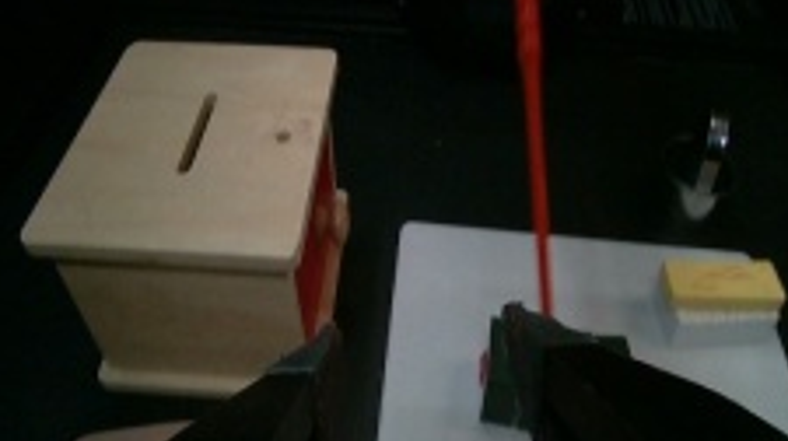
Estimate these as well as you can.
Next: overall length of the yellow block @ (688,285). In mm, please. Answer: 78 millimeters
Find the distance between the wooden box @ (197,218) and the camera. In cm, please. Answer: 30.4 centimeters
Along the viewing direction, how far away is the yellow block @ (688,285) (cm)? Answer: 36.3 centimeters
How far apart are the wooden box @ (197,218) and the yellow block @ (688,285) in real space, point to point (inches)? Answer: 12.2 inches
